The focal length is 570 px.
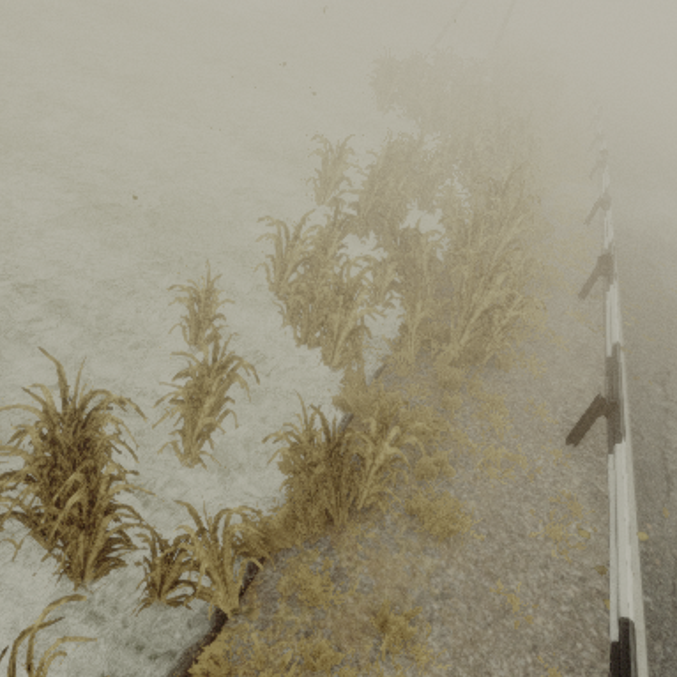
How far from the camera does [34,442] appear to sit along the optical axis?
474cm

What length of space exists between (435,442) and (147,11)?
72.0 feet

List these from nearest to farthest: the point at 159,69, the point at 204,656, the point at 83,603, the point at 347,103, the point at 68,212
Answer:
the point at 204,656
the point at 83,603
the point at 68,212
the point at 159,69
the point at 347,103

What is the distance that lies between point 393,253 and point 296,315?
7.02ft

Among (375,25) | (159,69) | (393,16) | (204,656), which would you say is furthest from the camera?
(393,16)

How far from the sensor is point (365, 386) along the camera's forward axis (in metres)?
7.91

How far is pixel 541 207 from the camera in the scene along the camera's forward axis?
14911 mm

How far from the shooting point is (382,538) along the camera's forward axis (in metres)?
6.03

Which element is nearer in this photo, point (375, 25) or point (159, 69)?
point (159, 69)

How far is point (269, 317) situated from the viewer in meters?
9.37

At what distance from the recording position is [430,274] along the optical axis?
11.0 metres

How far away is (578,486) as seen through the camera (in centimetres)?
732

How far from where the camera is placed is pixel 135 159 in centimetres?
1245

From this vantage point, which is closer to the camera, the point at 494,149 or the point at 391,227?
the point at 391,227

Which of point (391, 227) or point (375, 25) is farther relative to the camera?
point (375, 25)

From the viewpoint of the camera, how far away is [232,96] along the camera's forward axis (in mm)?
17520

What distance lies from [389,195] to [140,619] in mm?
9275

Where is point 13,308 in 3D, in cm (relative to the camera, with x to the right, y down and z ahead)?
(-427, -42, 798)

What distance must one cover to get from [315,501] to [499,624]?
2189 mm

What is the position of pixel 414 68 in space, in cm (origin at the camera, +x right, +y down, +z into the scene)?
(309, -1077, 2185)
